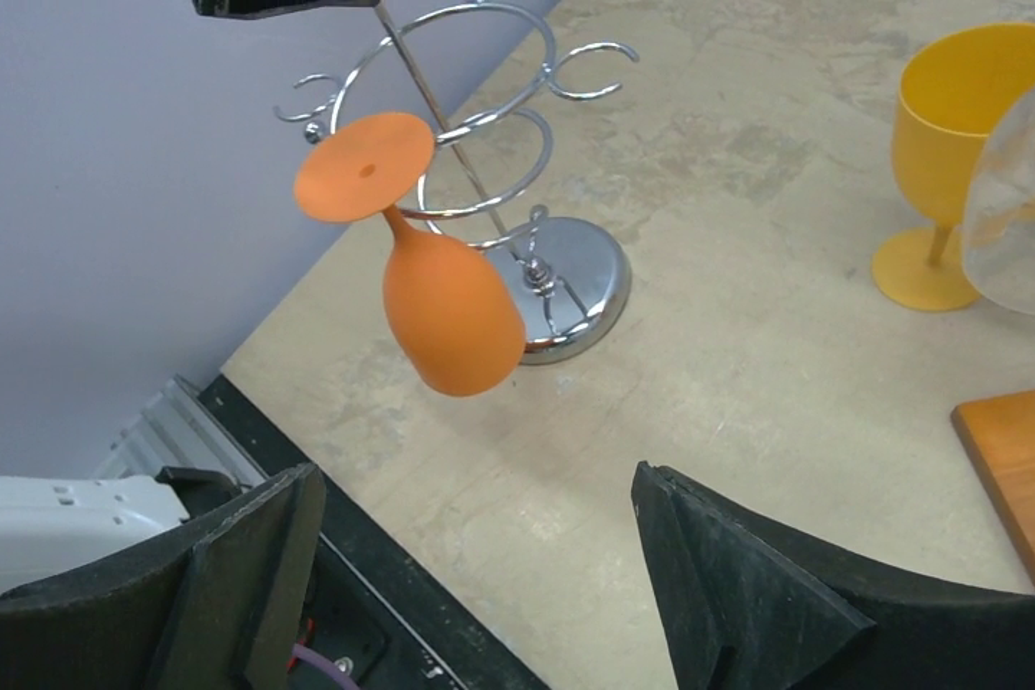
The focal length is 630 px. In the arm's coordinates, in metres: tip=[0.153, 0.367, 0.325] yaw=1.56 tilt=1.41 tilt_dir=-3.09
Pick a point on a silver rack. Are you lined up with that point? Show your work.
Silver rack: at (567, 273)
Spot straight below the gripper: (668, 647)
Offset right in the picture ≈ -0.034 m
Offset up in the picture ≈ 0.292 m
Picture right, in the arm's axes = (cos(yaw), sin(yaw)) = (cos(1.56), sin(1.56)) = (0.011, 1.000)
Picture up, in the arm's axes = (-sin(yaw), cos(yaw)) = (-1.000, 0.011)
Move = offset right × picture right + offset up × picture up = -0.034 × (0.011, 1.000) + 0.292 × (-1.000, 0.011) = (-0.292, -0.031) m
Goal = tip + move = (0.153, 0.367) + (-0.292, -0.031) = (-0.139, 0.336) m
Distance to move = √((-0.292)² + (-0.031)²) = 0.294 m
Lined up (within 0.02 m)? 0.294 ≥ 0.02, so no
